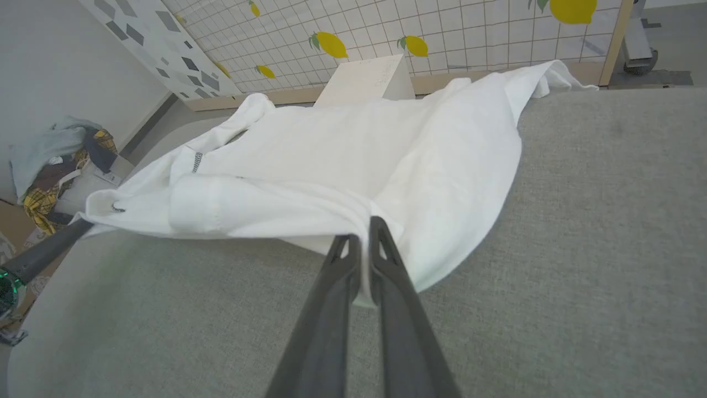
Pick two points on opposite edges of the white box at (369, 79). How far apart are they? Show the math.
Real size ≈ 25.1 cm
Edges: (326, 84), (410, 76)
Size in pixels = √((410 - 326)² + (84 - 76)²) = 84 px
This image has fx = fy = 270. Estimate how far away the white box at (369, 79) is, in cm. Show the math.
Depth = focal length × real size / size in pixels = 270 × 25.1 / 84 = 80.7 cm
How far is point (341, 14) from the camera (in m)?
0.732
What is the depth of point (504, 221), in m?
0.173
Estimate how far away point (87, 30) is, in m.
1.408
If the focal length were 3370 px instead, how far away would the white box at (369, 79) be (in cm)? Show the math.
Depth = focal length × real size / size in pixels = 3370 × 25.1 / 84 = 1007.0 cm
